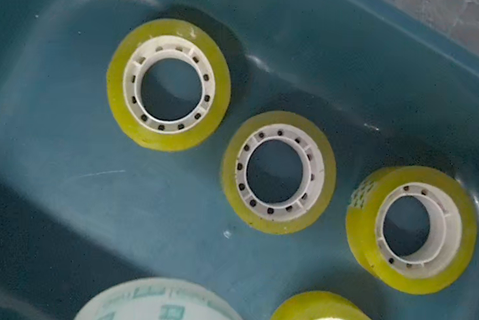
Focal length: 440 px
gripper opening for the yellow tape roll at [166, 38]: 0.048 m
